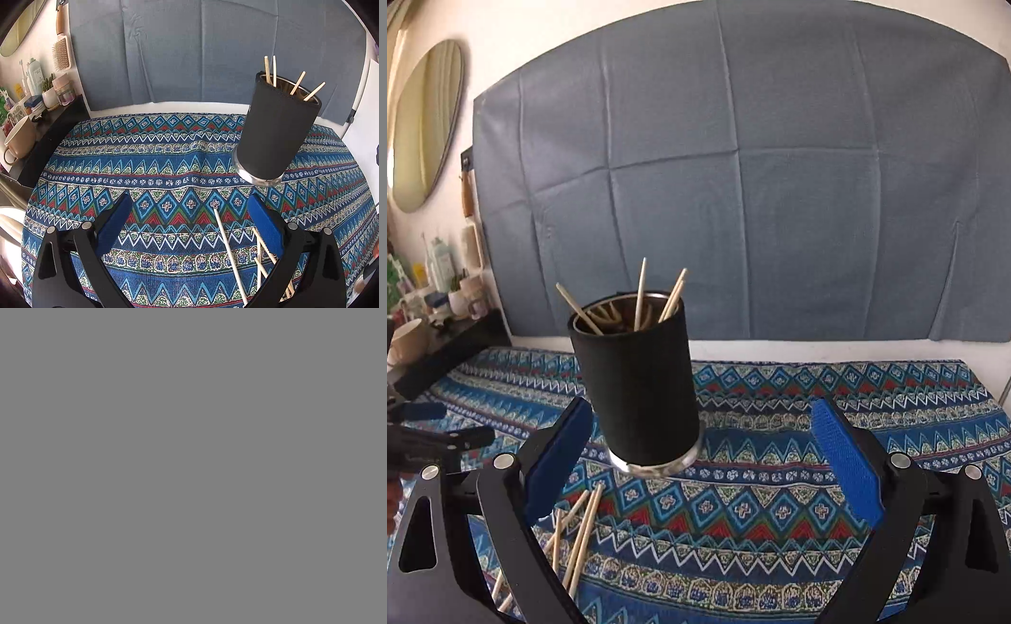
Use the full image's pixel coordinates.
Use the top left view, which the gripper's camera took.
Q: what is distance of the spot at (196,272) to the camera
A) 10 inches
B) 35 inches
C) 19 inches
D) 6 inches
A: D
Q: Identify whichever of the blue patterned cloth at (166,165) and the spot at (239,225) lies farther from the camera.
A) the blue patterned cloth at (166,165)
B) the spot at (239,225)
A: A
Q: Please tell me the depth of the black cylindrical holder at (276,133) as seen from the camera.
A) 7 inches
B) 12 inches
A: A
